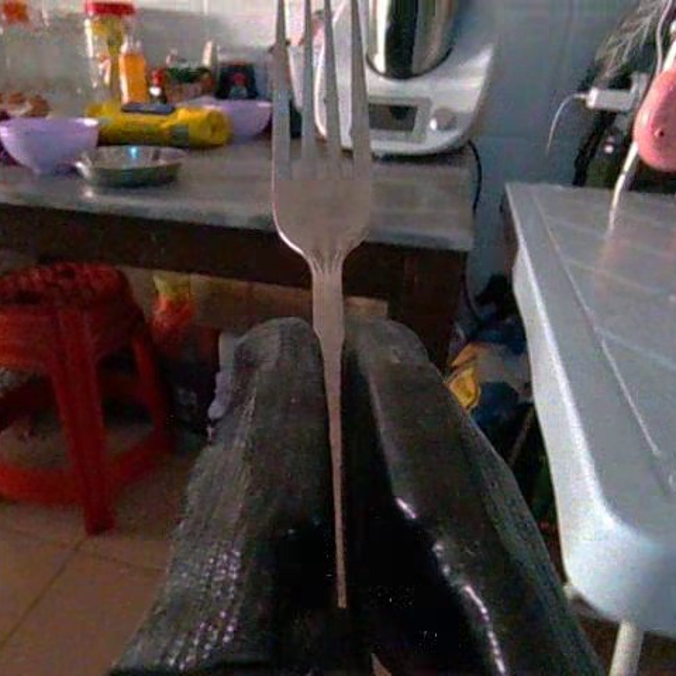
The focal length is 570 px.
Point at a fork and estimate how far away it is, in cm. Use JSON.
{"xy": [321, 190], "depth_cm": 12.5}
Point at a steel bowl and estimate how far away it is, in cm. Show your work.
Pixel: (114, 169)
Endpoints: (76, 166), (179, 166)
Apparent size = 179 - 76 = 103 px
Actual size ≈ 13.3 cm
Depth = focal length · actual size / apparent size = 570 · 13.3 / 103 = 73.6 cm
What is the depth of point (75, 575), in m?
1.044
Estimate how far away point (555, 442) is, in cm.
29.6
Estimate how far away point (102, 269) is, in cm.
113.9
